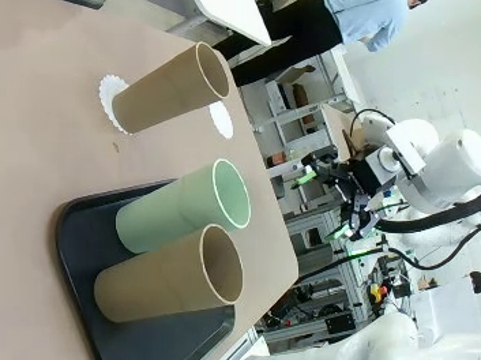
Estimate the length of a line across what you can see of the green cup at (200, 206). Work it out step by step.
True size ≈ 17.3 cm
Opposite edges: (124, 244), (244, 186)
Apparent size = √((244 − 124)² + (244 − 186)²) = 133 px
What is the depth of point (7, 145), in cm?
48.9
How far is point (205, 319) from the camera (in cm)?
75.9
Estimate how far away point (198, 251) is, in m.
0.487
